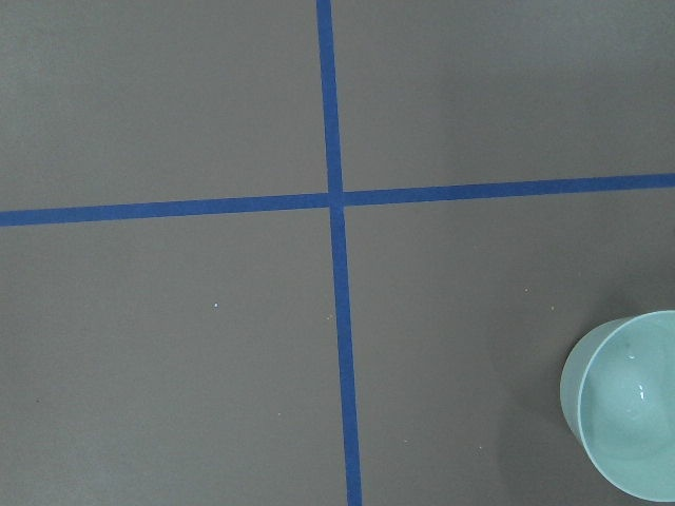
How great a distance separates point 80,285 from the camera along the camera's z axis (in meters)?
0.334

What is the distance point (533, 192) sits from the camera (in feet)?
1.148

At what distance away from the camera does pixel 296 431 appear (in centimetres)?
34.2

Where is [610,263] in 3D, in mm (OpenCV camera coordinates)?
(197, 6, 353)

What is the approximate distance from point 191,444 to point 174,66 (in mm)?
261

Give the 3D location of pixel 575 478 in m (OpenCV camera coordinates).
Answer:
(0.172, 0.162, 0.354)

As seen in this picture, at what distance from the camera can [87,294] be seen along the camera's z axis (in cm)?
33.4

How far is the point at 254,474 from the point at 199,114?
0.253 meters

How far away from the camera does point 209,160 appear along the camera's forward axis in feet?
1.110

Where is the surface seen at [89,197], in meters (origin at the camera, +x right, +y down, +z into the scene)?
(-0.170, -0.039, 0.334)

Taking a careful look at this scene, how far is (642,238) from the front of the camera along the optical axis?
35.5 centimetres

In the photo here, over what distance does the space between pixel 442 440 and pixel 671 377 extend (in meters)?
0.172

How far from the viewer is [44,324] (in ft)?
1.093

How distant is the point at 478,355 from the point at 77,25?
1.182 feet

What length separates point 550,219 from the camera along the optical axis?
35.1cm

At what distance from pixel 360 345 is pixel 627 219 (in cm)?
21.3

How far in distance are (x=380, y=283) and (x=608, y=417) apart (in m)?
0.191

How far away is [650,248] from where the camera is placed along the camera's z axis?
35.5 cm
